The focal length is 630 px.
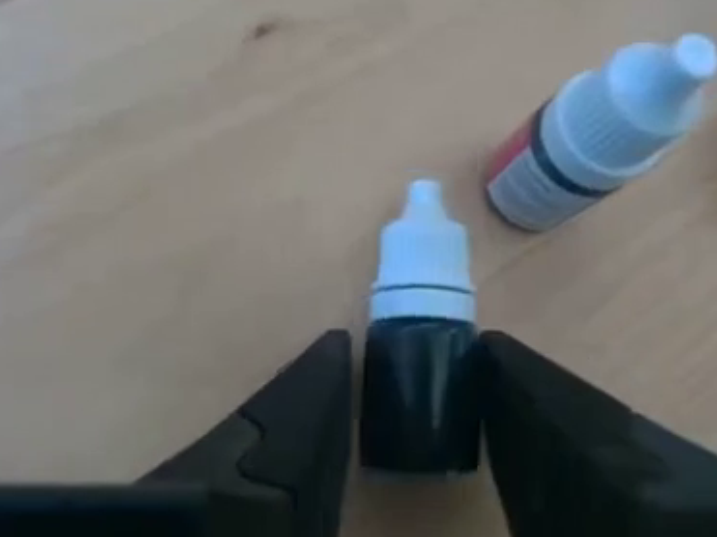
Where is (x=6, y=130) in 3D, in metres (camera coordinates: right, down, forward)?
(-0.059, -0.023, 0.103)

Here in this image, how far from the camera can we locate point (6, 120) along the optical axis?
0.338 feet

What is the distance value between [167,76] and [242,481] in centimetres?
7.7

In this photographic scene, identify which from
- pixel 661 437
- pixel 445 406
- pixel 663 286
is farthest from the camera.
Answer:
pixel 663 286

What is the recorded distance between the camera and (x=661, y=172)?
123 mm

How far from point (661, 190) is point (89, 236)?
4.16 inches

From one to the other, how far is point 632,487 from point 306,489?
34 millimetres

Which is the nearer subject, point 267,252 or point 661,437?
point 661,437

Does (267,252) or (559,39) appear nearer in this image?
(267,252)

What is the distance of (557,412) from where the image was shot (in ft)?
0.25

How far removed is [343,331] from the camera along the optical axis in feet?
0.34

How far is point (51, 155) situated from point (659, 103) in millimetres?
92

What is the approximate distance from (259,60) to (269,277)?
41 mm

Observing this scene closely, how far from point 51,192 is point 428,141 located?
66 mm

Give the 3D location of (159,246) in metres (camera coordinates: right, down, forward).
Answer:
(-0.033, -0.004, 0.102)

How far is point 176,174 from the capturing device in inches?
4.16

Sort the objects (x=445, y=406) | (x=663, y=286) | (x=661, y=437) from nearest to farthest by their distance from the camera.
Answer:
(x=661, y=437)
(x=445, y=406)
(x=663, y=286)

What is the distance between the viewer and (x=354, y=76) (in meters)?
0.12

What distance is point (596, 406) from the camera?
0.254ft

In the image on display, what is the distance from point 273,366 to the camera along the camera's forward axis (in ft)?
0.33

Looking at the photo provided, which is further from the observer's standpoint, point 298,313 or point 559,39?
point 559,39

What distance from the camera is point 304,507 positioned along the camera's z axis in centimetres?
6.9

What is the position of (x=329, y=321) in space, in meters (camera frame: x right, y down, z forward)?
(-0.005, 0.009, 0.104)
